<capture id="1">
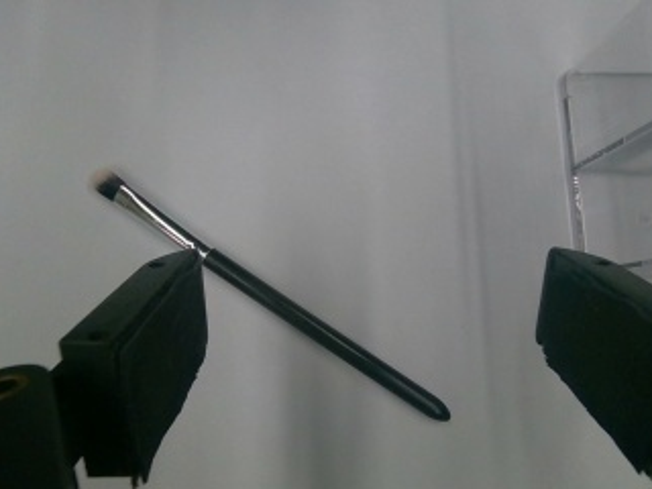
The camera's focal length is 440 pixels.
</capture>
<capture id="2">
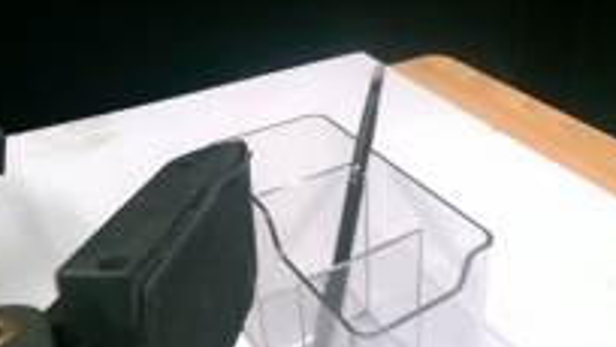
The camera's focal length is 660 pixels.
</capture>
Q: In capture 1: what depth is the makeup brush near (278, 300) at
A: 15.9 centimeters
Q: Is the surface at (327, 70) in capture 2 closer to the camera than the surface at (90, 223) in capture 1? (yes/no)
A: No
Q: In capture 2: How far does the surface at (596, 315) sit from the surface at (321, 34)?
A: 89.4 centimeters
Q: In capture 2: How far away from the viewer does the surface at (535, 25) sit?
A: 147.7 centimeters
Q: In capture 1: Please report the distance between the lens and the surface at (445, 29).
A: 18.3 centimeters
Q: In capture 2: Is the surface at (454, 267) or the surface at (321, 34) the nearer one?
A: The surface at (454, 267)
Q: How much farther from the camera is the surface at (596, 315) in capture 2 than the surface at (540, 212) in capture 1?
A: 16.0 centimeters
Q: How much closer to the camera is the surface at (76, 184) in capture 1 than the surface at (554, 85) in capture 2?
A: 137.0 centimeters
